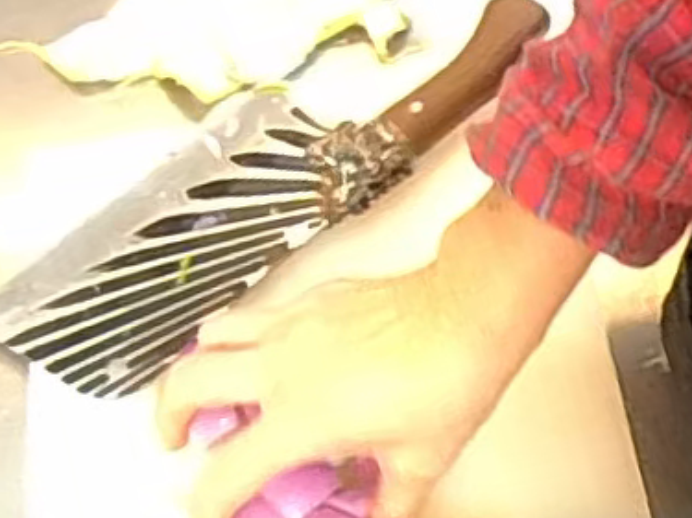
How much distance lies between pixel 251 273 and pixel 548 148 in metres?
0.20

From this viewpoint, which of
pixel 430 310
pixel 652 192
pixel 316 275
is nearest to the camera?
pixel 652 192

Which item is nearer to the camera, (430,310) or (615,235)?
(615,235)

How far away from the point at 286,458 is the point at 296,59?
250 millimetres

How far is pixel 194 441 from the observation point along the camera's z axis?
459 millimetres

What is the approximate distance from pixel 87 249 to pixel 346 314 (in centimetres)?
16.8

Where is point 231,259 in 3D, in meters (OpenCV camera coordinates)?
(-0.054, 0.000, 0.522)

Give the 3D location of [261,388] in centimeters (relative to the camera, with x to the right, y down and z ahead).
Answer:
(-3.2, 4.9, 42.1)

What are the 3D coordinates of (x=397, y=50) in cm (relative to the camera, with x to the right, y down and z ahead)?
(2.8, -11.3, 59.5)

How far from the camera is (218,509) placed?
425 mm

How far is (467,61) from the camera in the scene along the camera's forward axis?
1.768 ft

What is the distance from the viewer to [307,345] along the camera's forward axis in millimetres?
415

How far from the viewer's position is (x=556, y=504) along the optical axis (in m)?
0.47

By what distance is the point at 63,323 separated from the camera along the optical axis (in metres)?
0.52

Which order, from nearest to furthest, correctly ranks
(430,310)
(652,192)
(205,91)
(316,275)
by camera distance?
1. (652,192)
2. (430,310)
3. (316,275)
4. (205,91)

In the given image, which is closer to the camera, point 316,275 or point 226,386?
point 226,386

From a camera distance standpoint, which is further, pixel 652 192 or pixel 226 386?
pixel 226 386

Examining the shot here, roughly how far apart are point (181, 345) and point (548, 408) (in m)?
0.17

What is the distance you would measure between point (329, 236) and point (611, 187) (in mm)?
193

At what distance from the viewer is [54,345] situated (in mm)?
514

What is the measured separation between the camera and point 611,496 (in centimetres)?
46.6

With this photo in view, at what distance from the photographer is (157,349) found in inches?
19.96

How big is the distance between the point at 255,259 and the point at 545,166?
19.8 centimetres
